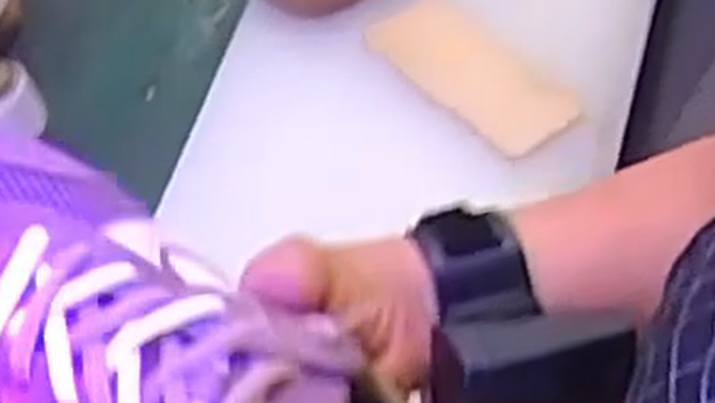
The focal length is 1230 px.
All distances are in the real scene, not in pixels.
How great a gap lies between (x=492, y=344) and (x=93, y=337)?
0.486ft

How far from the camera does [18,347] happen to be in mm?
313

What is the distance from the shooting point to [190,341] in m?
0.329

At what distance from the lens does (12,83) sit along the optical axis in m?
0.740

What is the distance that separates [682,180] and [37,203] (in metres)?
0.256

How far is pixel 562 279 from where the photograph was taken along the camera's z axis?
0.450 metres

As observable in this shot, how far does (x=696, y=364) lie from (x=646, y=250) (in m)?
0.139

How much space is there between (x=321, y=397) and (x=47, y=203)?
9.3 centimetres

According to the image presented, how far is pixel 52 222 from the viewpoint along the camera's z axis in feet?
1.084

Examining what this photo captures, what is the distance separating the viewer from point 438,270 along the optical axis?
445 millimetres

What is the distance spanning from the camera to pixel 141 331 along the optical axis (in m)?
0.323

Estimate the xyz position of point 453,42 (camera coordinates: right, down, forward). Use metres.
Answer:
(0.057, -0.097, 0.760)

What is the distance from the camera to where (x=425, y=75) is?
75.2cm

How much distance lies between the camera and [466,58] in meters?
0.752

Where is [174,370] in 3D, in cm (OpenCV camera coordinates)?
(-4.9, 4.5, 32.2)

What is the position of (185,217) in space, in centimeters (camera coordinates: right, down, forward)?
(-10.4, 0.9, 73.6)

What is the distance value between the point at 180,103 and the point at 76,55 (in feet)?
0.317

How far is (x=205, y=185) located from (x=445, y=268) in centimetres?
32.3
